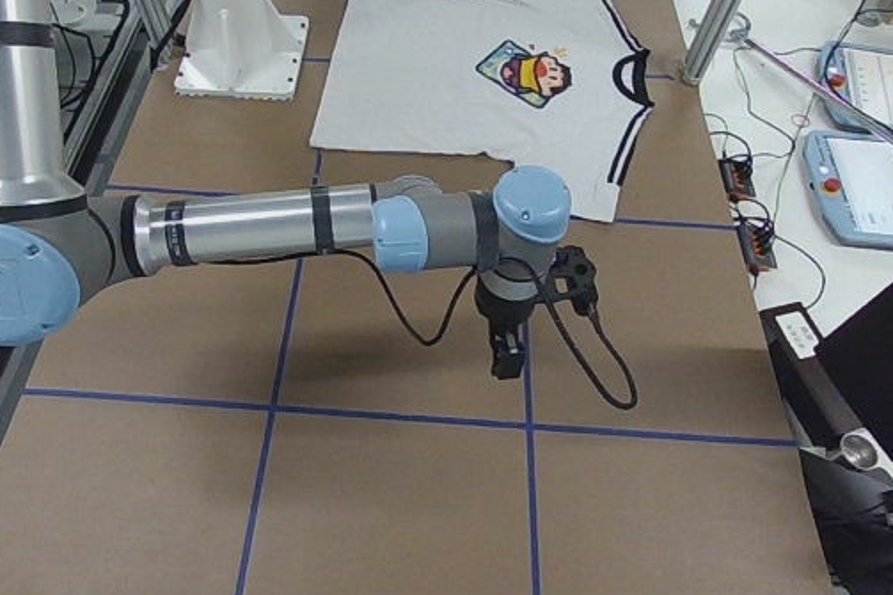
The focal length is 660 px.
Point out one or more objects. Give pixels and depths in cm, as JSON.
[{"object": "black power strip plugs", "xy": [757, 240], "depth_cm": 129.2}, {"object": "black monitor on stand", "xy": [886, 498], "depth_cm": 99.4}]
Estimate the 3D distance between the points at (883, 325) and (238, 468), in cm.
92.4
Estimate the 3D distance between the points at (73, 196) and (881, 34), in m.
1.968
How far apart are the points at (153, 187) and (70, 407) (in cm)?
43.6
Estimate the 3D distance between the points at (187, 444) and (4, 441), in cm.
27.7
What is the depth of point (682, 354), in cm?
108.1
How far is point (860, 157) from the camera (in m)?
1.432
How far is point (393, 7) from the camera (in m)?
1.590
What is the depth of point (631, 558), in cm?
90.4
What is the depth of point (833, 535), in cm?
100.0
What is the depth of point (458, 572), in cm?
89.4
